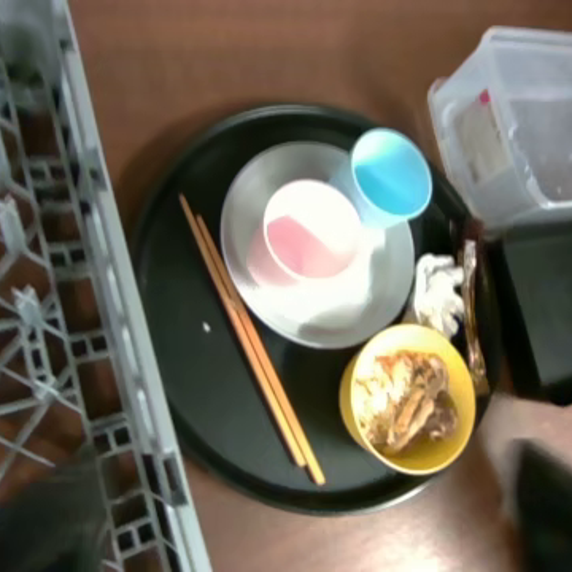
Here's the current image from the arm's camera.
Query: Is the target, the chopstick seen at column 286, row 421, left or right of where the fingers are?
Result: left
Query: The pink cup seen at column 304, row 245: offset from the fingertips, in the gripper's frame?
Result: 5 millimetres left, 76 millimetres down, 304 millimetres forward
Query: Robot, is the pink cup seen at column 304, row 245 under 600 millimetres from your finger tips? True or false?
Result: true
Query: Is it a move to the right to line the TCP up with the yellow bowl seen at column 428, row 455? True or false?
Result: true
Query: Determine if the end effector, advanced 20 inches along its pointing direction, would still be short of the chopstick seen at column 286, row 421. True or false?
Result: false
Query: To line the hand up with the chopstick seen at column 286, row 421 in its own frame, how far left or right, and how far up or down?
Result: 19 millimetres left, 210 millimetres down
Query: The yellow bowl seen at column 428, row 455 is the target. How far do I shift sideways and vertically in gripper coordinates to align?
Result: 99 millimetres right, 245 millimetres down
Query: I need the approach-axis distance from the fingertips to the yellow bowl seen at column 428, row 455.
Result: 256 millimetres
